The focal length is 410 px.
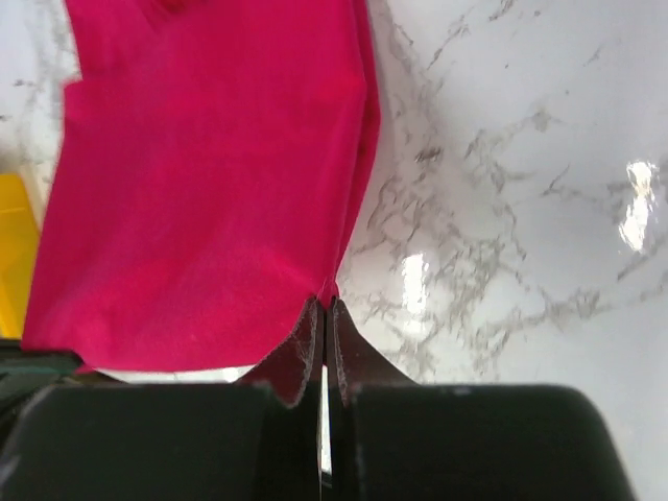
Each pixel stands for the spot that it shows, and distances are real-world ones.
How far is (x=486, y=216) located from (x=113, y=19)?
277 millimetres

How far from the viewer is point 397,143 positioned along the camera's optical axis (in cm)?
20.5

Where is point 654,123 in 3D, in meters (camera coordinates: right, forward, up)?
(0.121, 0.151, 0.048)

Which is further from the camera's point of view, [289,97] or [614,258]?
[289,97]

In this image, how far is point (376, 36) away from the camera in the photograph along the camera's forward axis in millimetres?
196

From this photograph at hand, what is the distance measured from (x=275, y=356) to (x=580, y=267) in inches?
5.86

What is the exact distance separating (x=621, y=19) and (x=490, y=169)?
6.9cm

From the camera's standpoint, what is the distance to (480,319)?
20.8cm

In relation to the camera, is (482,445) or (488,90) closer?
(482,445)

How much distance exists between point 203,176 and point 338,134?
0.307ft

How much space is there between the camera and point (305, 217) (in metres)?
0.208

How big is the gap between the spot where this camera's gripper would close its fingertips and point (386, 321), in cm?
9.7

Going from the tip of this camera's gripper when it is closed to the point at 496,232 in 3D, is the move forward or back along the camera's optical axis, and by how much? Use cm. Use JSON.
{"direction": "forward", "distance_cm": 4.3}

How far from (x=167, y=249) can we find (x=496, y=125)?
0.643 feet

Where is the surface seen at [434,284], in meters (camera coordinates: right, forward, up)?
(0.054, 0.216, -0.017)

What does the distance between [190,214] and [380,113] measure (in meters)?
0.127

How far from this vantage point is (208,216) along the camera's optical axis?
0.242m

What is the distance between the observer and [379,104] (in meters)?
0.204

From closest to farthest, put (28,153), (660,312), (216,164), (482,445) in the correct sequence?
(482,445) → (660,312) → (216,164) → (28,153)

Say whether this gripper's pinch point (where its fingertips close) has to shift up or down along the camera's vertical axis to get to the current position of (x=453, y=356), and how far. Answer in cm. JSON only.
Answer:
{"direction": "down", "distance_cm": 3.6}

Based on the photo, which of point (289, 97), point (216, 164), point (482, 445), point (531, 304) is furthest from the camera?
point (216, 164)

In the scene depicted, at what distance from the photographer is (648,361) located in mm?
173

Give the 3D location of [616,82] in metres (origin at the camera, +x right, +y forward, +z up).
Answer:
(0.108, 0.153, 0.064)

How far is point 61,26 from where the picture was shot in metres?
0.326

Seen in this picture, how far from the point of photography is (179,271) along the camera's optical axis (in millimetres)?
247

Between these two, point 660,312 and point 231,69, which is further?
point 231,69

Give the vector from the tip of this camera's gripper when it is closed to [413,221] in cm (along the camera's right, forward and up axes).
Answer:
(4.4, 6.3, 3.6)
